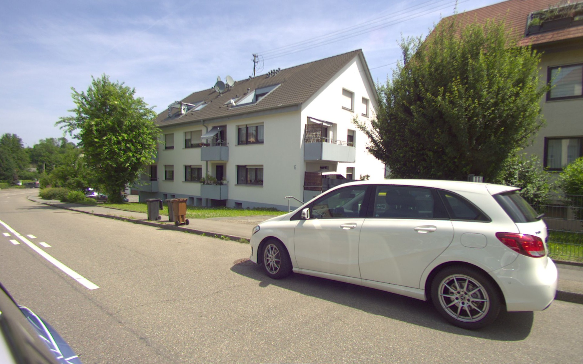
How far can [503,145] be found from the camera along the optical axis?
7149mm

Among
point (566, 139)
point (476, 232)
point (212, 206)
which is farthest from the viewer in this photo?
point (212, 206)

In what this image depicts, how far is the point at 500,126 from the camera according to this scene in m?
7.21

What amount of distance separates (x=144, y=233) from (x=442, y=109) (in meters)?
10.1

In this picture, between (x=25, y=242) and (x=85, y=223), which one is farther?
(x=85, y=223)

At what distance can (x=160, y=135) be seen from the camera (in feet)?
88.9

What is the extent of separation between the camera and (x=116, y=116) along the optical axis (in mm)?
21430

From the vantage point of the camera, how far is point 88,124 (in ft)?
69.4

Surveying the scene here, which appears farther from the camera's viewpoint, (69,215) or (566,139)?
(69,215)

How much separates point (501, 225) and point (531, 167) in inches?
300

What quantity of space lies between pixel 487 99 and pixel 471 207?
4892 mm

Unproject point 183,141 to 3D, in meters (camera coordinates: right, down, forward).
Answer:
(-8.50, -3.17, 24.97)

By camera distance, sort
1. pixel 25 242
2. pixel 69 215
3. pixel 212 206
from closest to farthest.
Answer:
pixel 25 242 < pixel 69 215 < pixel 212 206

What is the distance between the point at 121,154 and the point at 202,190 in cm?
614

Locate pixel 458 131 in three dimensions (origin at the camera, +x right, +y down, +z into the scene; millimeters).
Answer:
(4002, -1127, 7058)

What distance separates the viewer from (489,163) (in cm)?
785

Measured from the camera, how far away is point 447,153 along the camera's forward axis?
8.45m

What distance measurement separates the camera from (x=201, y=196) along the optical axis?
862 inches

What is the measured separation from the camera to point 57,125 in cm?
2075

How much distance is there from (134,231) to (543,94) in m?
12.8

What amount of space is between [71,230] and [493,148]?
13761 mm

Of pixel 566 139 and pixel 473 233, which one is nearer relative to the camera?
pixel 473 233

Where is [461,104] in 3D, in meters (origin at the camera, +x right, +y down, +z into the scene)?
(3.91, -1.67, 6.81)
